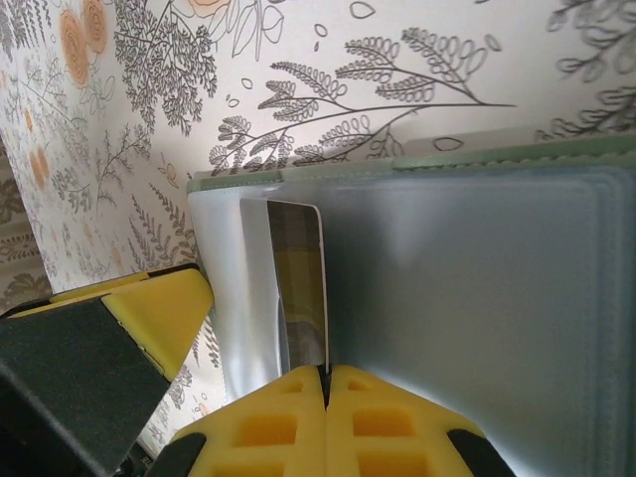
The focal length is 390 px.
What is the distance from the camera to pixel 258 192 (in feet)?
0.423

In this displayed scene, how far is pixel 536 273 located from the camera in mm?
71

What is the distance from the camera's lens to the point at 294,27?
103 millimetres

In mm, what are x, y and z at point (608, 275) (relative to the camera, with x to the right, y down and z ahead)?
(48, 6, 64)

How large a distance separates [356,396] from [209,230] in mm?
102

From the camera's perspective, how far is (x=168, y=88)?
158mm

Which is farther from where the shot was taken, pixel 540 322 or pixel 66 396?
pixel 66 396

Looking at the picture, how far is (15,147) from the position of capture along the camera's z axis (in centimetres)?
42.4

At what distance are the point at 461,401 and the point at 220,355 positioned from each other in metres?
0.132

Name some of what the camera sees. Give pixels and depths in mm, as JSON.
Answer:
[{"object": "credit card", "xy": [298, 284], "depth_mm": 115}]

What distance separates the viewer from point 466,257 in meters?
0.080

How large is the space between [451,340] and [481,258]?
2.1 cm

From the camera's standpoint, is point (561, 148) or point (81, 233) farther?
point (81, 233)

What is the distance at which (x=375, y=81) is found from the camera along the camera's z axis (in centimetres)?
9.1

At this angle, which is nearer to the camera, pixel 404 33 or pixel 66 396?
pixel 404 33

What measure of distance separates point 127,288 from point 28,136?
34.1cm

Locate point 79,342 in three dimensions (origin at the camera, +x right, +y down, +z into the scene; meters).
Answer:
(-0.074, 0.032, 0.118)

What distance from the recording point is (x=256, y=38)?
0.114 m
